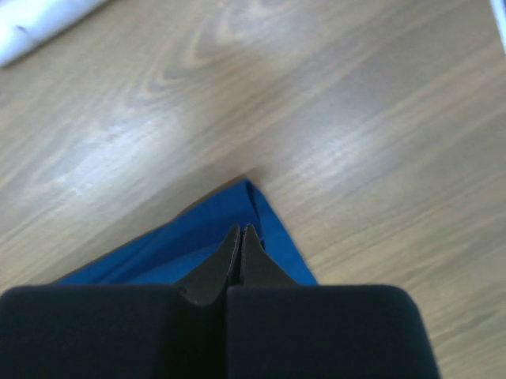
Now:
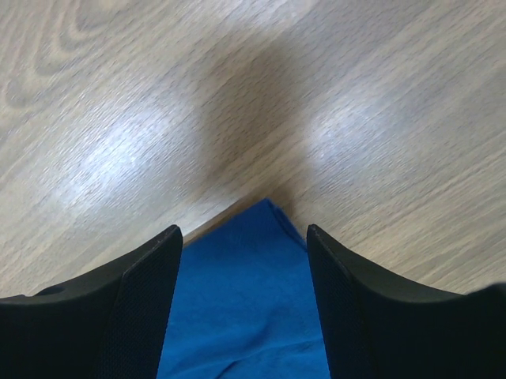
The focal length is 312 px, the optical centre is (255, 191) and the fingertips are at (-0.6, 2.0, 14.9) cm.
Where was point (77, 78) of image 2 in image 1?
[155, 113]
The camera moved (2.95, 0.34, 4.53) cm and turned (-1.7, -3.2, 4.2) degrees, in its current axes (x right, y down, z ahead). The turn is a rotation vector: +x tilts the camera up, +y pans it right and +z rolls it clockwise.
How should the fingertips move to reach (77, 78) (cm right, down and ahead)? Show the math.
In image 1: (155, 113)
Lens distortion: small
Without the rotation = (155, 113) rotated by (1.7, 3.2, -4.2) degrees = (168, 111)
Parallax in x = 168 - 77 = 91 px
Pixels from centre = 168 - 255 = -87 px
Depth = (focal length * move right - pixels from centre * move ahead) / parallax = (312 * 2.95 - (-87) * 4.53) / 91 = (920.4 - (-394.11)) / 91 = 1314.51 / 91 = 14.4 cm
Right of the camera ~ -8.4 cm
Down from the camera ~ -5.3 cm
Offset = (right, down, depth) - fingertips = (-8.4, -5.3, 14.4) - (-0.6, 2.0, 14.9) = (-7.8, -7.3, -0.5) cm
Would the fingertips close on that exact spot? no
